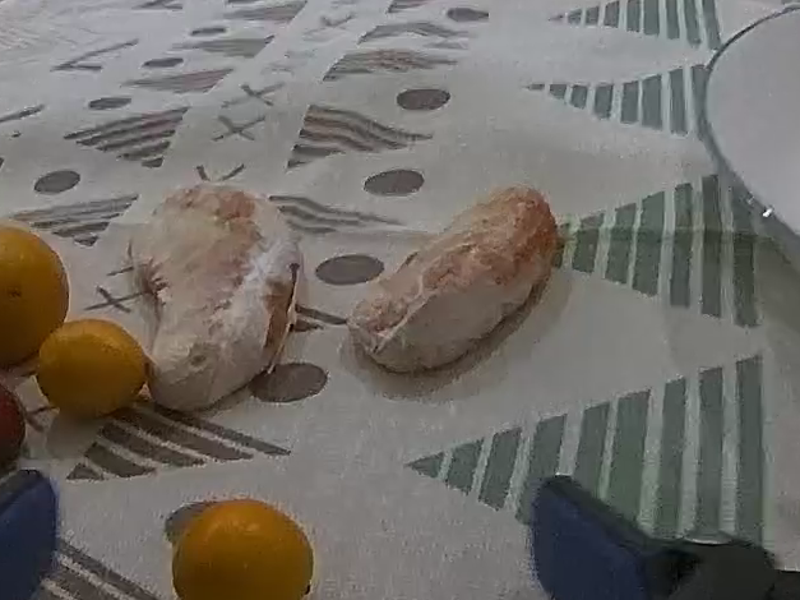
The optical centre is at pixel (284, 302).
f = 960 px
**pos of the smaller relative to cam, x right, y down, z forward, in centimeters**
[3.8, 0.5, 21.7]

